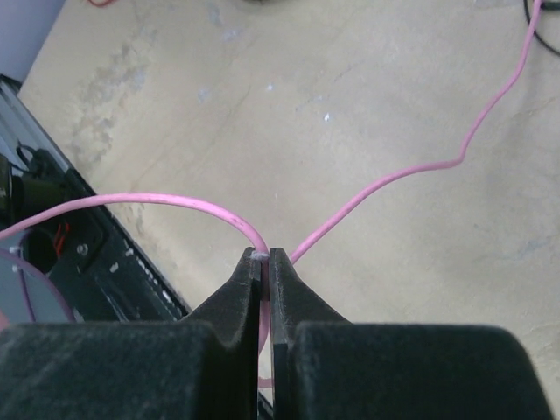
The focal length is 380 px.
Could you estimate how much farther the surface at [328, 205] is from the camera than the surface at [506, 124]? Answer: 5.3cm
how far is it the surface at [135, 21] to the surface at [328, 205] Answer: 36.3cm
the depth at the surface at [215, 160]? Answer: 39.6cm
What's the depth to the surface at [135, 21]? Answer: 48.4cm
